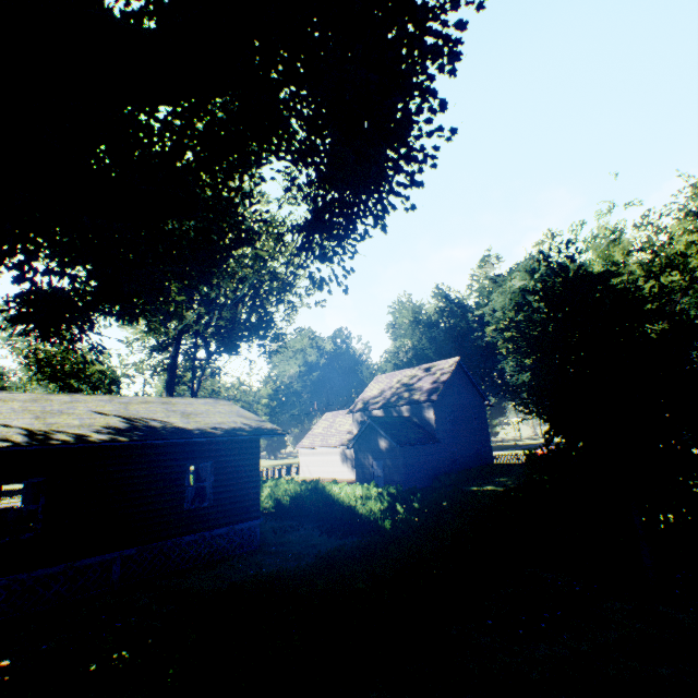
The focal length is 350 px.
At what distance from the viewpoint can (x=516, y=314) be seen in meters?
67.2

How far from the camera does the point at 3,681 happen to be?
12.6 ft

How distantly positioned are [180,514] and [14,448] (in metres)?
5.48

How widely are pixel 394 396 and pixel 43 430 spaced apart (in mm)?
28515

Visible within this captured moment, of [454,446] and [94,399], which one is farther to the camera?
[454,446]

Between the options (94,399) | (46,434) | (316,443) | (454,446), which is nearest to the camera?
(46,434)

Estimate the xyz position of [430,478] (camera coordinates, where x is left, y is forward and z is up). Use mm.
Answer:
(-6610, 28391, -10513)

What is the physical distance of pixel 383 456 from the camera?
27875mm

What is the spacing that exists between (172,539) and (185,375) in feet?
57.0

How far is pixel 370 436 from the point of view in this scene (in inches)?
1147

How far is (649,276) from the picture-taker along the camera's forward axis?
976cm

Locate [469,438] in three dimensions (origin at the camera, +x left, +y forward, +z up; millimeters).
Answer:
(-11762, 34062, -8782)

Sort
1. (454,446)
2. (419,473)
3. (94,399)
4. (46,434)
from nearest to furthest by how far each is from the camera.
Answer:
(46,434)
(94,399)
(419,473)
(454,446)

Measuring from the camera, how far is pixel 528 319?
1072 cm

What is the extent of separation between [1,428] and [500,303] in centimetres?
6994

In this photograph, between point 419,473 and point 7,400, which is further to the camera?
point 419,473

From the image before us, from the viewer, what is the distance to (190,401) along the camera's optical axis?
17.7 metres

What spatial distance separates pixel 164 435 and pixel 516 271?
2706 inches

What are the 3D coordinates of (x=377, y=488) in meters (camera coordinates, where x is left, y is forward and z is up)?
(-1.40, 16.86, -6.72)

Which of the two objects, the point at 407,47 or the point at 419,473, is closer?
the point at 407,47

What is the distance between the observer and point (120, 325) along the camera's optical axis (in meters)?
33.5

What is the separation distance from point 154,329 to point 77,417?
14.5 metres

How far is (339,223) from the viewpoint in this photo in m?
13.5
